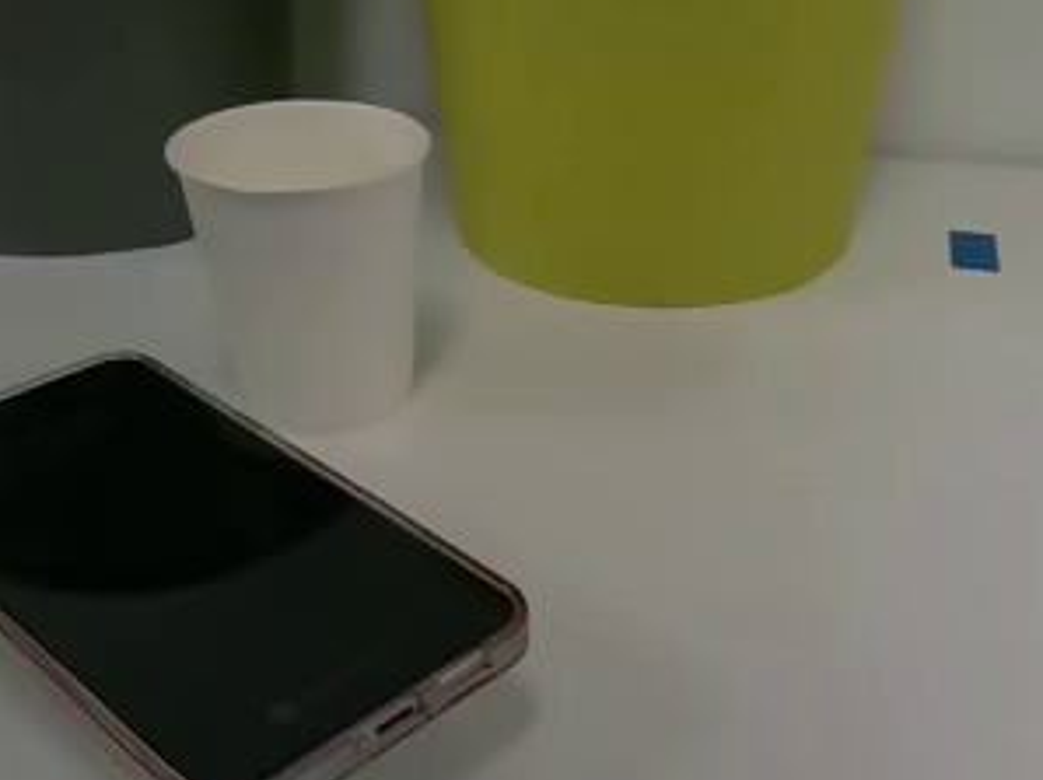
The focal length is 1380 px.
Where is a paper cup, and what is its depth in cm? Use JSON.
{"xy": [309, 246], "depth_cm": 36.8}
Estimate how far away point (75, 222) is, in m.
0.500
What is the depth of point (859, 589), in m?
0.360
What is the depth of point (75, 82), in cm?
47.4
